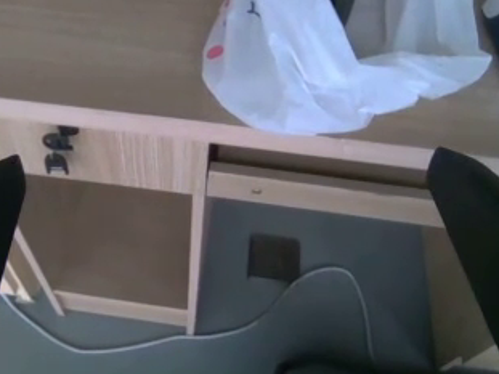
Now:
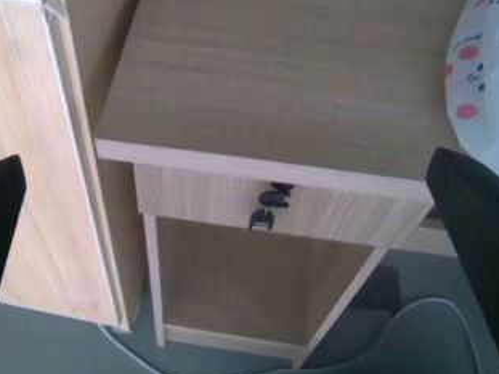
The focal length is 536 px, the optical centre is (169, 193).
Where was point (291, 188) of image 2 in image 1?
[77, 131]
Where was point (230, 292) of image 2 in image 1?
[121, 260]
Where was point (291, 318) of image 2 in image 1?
[178, 284]
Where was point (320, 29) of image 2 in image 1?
out of view
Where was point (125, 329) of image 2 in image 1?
[27, 299]
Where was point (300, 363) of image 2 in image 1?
[192, 328]
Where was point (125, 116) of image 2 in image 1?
out of view
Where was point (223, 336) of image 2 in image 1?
[113, 301]
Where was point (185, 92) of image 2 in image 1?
out of view
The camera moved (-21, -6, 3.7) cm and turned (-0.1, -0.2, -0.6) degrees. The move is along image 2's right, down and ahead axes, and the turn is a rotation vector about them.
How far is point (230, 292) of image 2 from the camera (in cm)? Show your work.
Same point in image 1: (121, 260)
Lens distortion: small
With the camera's turn undone = (121, 260) rotated by (0.1, 0.2, 0.6) degrees = (122, 259)
Parallax in x = 122 − 230 = -108 px
Pixels from centre = 122 − 169 = -47 px
Depth = (focal length × move right − pixels from centre × move ahead) ÷ parallax = (536 × (-21) − (-47) × 3.7) ÷ (-108) = (-11256 − (-173.9)) ÷ (-108) = -11082.1 ÷ (-108) = 102.6 cm
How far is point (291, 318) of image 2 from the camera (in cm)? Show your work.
Same point in image 1: (178, 284)
Lens distortion: small
With the camera's turn undone = (178, 284) rotated by (0.1, 0.2, 0.6) degrees = (179, 283)
Parallax in x = 179 − 291 = -112 px
Pixels from centre = 179 − 169 = 10 px
Depth = (focal length × move right − pixels from centre × move ahead) ÷ parallax = (536 × (-21) − 10 × 3.7) ÷ (-112) = (-11256 − 37) ÷ (-112) = -11293 ÷ (-112) = 100.8 cm
